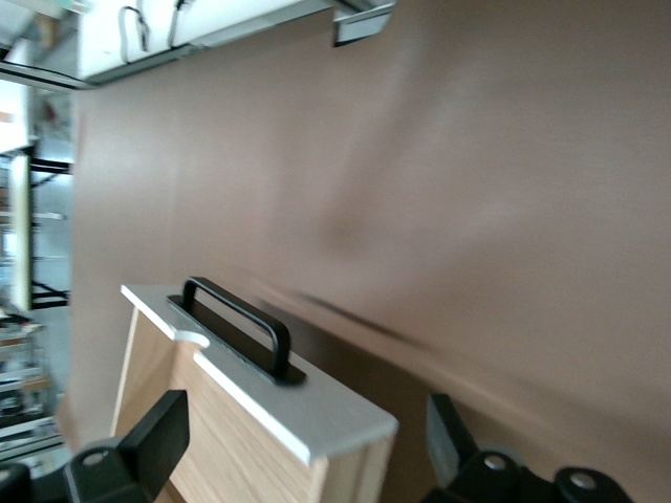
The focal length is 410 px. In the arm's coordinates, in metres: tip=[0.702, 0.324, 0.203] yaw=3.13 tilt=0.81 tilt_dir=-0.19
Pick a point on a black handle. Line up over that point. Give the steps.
Black handle: pixel (276, 329)
Where the gripper would land: (512, 331)
Gap right in the image ≈ -0.117 m
Gap up in the image ≈ 0.007 m
Image right, in the arm's axes = (cos(yaw), sin(yaw)) = (cos(3.13), sin(3.13)) = (-1.000, 0.012)
Image up, in the arm's axes = (-sin(yaw), cos(yaw)) = (-0.012, -1.000)
Move = gap right · image right + gap up · image up = -0.117 · (-1.000, 0.012) + 0.007 · (-0.012, -1.000) = (0.117, -0.008) m
Target = tip + move = (0.702, 0.324) + (0.117, -0.008) = (0.819, 0.316) m
Distance to move = √(0.117² + (-0.008)²) = 0.117 m
Lined up to begin with (within 0.02 m)? 0.117 ≥ 0.02, so no
